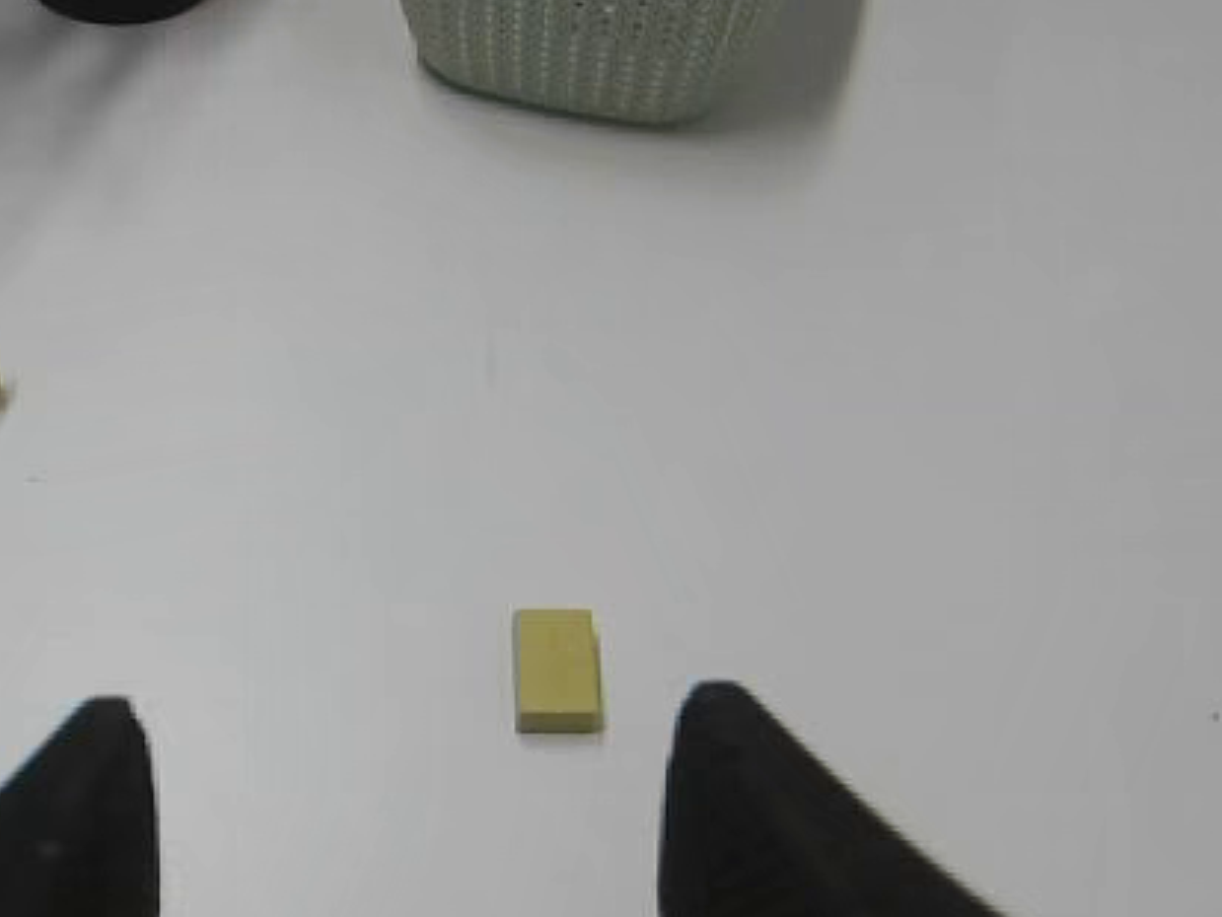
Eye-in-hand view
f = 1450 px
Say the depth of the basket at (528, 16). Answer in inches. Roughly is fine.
19 in
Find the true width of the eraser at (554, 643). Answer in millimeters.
21 mm
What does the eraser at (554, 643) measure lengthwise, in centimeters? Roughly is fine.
3 cm
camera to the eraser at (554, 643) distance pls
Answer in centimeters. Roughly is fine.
38 cm
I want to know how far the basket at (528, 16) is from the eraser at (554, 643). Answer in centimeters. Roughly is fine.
23 cm
